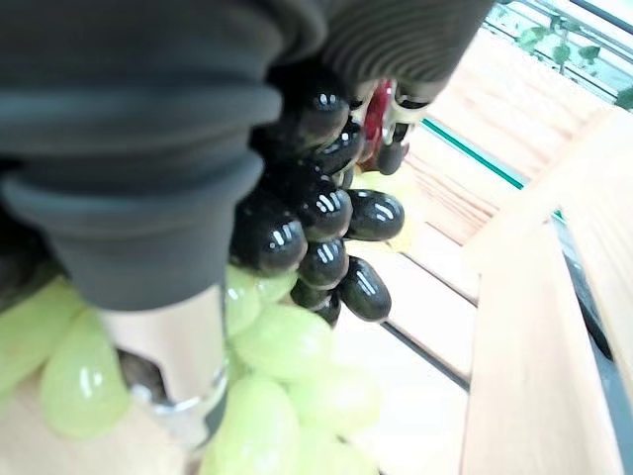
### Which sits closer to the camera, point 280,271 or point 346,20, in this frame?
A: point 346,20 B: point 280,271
A: point 346,20

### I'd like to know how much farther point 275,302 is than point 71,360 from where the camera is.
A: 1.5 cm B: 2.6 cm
B: 2.6 cm

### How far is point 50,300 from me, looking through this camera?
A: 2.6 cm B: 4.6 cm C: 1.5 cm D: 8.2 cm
D: 8.2 cm

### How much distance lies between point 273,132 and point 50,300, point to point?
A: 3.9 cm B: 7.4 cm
B: 7.4 cm

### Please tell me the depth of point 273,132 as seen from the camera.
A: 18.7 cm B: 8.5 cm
B: 8.5 cm

